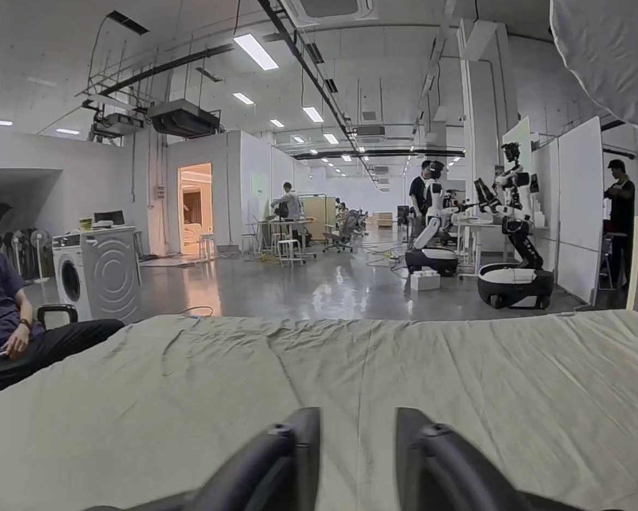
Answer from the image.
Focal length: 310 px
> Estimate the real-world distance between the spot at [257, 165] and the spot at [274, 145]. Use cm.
87.6
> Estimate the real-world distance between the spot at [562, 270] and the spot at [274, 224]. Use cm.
503.9
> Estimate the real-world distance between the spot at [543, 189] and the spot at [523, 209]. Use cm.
148.5
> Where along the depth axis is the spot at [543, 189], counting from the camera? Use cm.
318.1
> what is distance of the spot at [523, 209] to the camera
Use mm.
2262
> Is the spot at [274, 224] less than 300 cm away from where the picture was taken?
no
